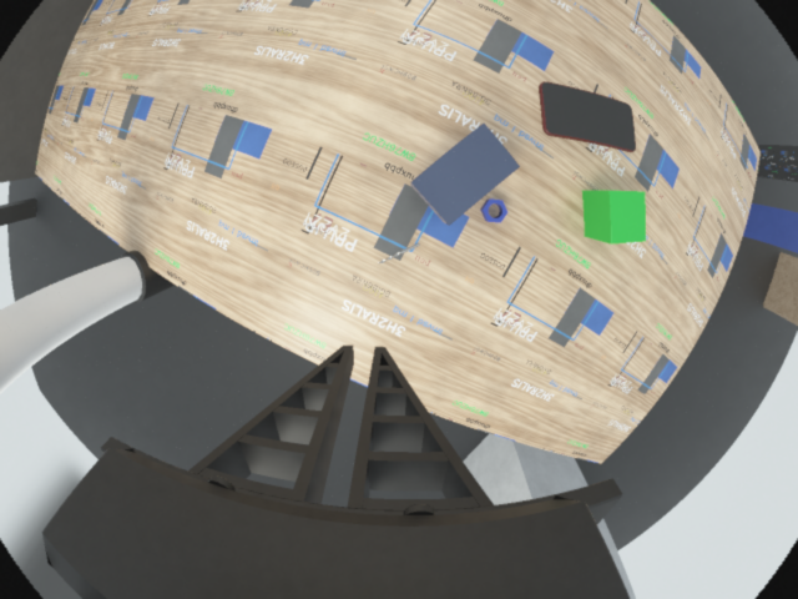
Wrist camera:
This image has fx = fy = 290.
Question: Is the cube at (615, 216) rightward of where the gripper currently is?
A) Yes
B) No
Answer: A) Yes

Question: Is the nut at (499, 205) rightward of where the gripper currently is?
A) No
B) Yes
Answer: B) Yes

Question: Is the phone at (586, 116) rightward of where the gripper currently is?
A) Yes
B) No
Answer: A) Yes

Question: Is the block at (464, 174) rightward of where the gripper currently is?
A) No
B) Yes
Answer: B) Yes

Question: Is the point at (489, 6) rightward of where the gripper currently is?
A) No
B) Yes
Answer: B) Yes

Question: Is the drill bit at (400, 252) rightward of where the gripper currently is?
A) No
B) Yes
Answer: B) Yes

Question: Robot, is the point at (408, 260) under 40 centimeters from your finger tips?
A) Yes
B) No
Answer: A) Yes

